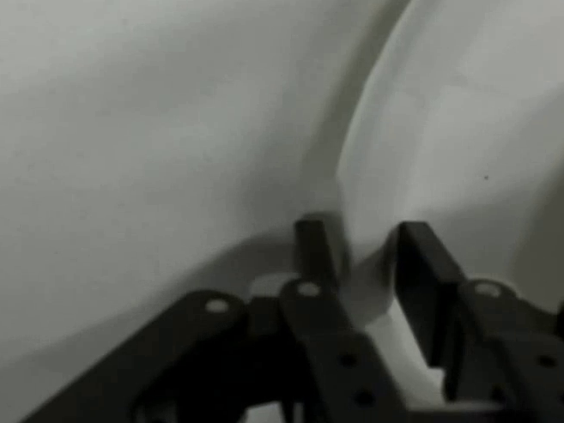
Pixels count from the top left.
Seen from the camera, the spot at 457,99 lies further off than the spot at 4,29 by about 2.8 centimetres.
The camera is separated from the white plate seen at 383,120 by 14.8 centimetres.
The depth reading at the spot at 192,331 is 11.1 centimetres.
